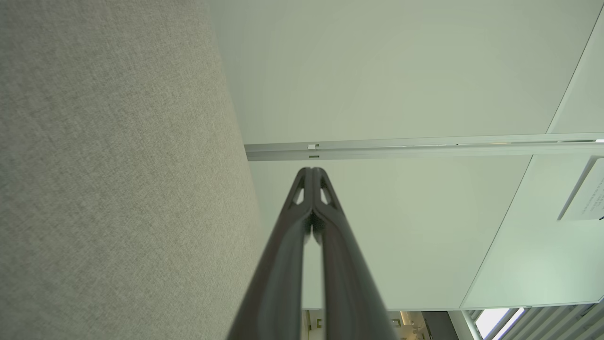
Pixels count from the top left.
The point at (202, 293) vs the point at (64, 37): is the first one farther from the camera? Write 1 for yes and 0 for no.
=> 1
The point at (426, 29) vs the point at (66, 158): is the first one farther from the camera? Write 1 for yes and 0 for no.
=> 1
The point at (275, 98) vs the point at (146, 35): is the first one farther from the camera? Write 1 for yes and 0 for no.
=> 1
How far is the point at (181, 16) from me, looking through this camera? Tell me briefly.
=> Roughly 23.2 cm.
